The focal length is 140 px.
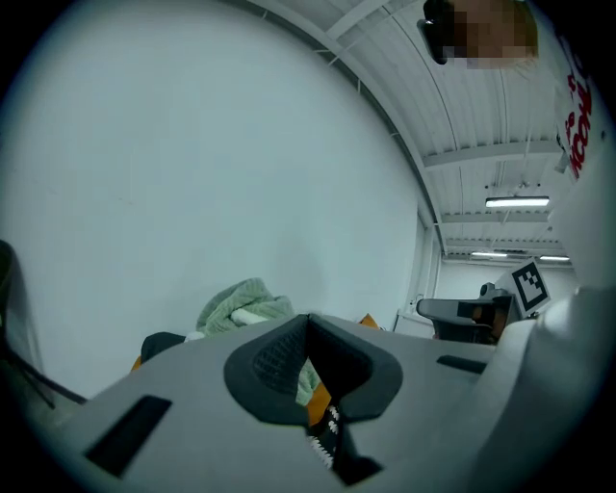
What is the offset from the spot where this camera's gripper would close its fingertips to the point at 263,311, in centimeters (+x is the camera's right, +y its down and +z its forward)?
(-12.7, 13.5, 26.1)

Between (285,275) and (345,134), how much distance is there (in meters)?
0.973

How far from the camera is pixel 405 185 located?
152.3cm

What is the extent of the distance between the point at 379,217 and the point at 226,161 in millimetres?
1075

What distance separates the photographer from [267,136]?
53.1 centimetres

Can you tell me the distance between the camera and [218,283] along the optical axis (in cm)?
44.5

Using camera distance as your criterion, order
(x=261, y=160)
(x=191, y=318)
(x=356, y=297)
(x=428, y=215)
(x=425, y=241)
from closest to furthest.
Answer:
(x=191, y=318) < (x=261, y=160) < (x=356, y=297) < (x=428, y=215) < (x=425, y=241)

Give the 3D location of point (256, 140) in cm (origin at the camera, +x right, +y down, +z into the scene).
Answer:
(-20.4, -42.5, 50.5)

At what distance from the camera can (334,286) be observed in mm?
771

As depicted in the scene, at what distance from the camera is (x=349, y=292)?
0.853 meters

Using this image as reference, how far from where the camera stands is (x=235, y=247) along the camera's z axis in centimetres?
48.2

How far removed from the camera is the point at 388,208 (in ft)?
3.851

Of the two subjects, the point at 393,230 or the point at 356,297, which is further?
the point at 393,230

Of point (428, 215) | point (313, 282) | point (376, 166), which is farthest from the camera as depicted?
point (428, 215)

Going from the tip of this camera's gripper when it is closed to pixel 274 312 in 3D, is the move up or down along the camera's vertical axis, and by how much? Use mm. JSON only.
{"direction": "down", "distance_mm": 140}

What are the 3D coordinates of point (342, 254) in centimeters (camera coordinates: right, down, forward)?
(20.1, 6.3, 80.3)

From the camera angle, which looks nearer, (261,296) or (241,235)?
(261,296)

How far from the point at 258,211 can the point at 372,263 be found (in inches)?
33.80

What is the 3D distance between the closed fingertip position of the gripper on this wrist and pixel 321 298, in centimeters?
65.6

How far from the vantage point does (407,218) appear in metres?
1.510

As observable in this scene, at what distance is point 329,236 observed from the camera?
0.744 meters

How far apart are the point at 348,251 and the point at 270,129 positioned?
753mm

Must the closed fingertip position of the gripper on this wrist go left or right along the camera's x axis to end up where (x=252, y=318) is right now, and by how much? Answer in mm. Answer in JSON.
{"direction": "left", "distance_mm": 149}

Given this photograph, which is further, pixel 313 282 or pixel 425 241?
pixel 425 241

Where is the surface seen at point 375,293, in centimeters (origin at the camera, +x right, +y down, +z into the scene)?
(55.3, 39.7, 106.0)

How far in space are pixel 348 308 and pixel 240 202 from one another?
0.839m

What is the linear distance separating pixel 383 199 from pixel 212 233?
1229 mm
